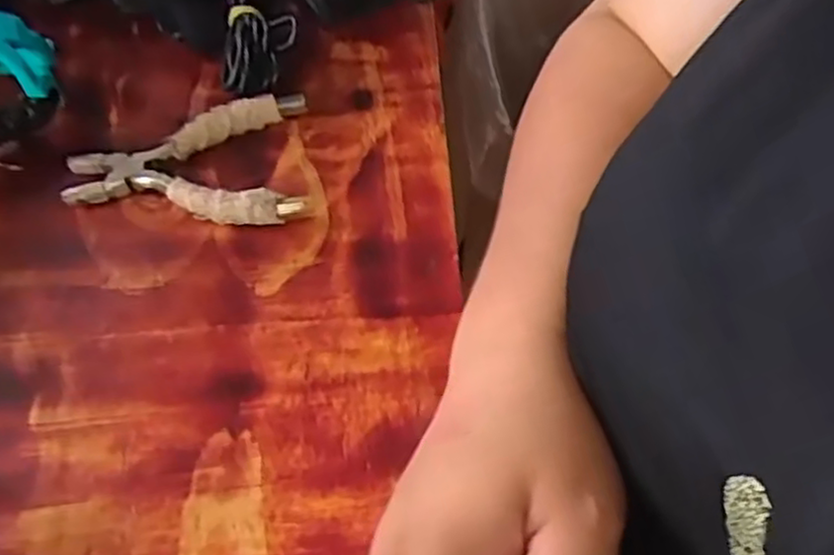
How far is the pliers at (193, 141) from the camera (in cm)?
39.4
